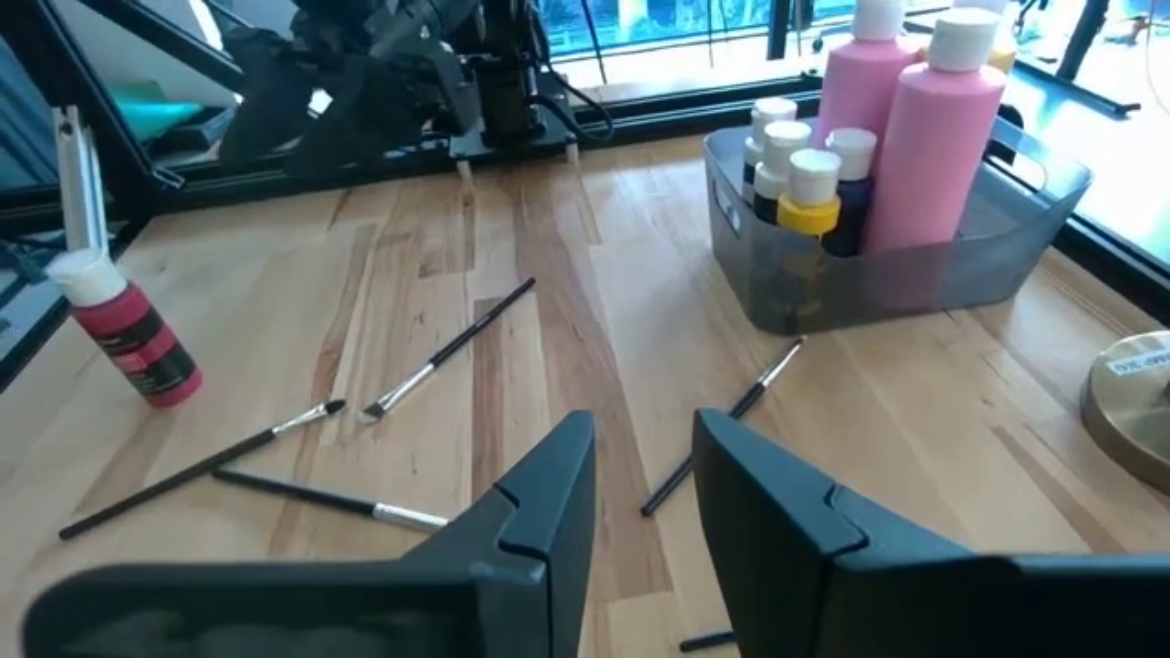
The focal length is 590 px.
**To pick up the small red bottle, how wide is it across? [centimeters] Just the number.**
3.4

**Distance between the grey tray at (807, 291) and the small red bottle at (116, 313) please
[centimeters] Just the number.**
38.8

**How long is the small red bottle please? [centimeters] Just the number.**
10.1

